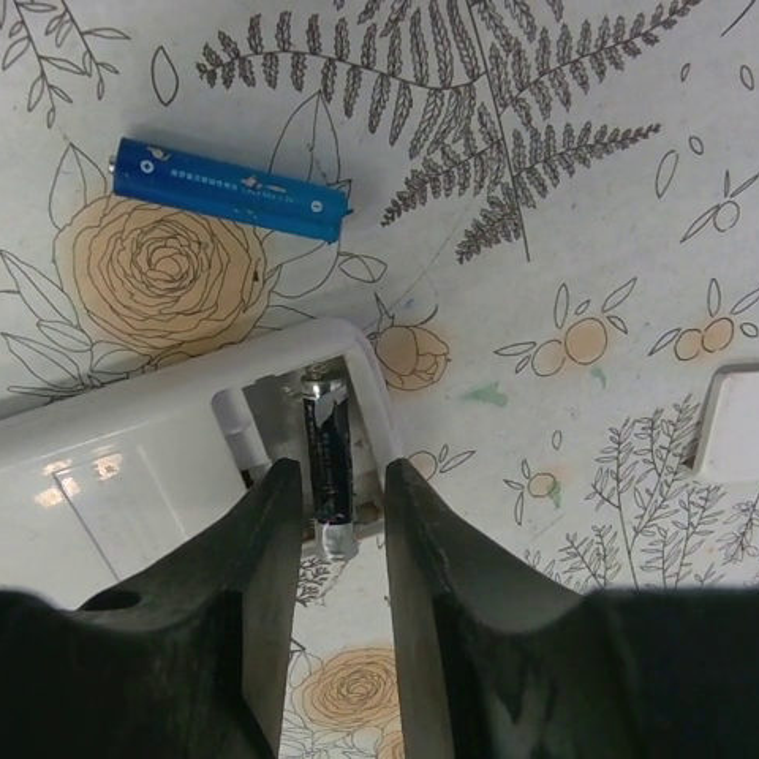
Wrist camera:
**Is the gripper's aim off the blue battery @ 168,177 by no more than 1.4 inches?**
no

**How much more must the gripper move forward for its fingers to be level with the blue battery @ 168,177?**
2.3 centimeters

